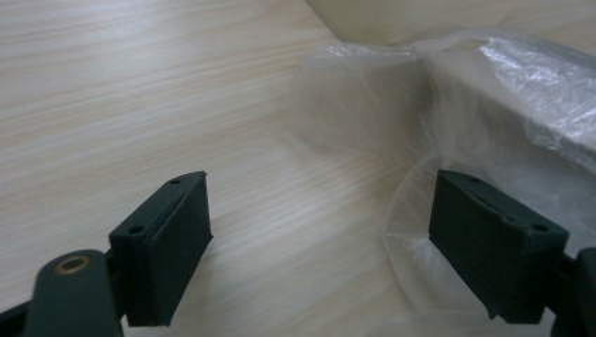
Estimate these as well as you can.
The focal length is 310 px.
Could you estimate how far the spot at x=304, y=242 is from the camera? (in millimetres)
approximately 116 mm
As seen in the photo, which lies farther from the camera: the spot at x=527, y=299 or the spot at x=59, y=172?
the spot at x=59, y=172
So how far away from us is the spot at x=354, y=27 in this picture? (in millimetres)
approximately 171 mm
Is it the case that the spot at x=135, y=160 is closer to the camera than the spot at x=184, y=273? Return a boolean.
false
